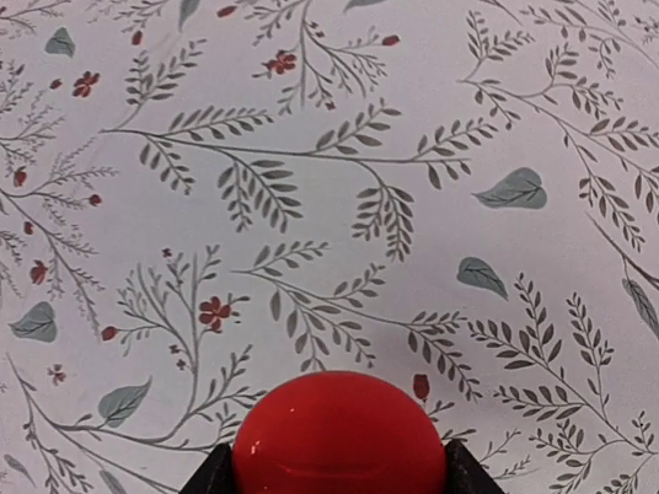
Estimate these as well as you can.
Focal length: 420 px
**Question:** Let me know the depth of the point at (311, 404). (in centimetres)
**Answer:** 8.3

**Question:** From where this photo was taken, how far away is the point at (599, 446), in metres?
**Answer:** 0.139

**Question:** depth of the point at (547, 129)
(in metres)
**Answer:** 0.164

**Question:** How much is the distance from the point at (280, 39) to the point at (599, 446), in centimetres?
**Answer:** 23.2

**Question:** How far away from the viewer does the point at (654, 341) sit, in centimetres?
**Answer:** 14.5

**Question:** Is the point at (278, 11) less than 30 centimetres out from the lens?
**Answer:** yes

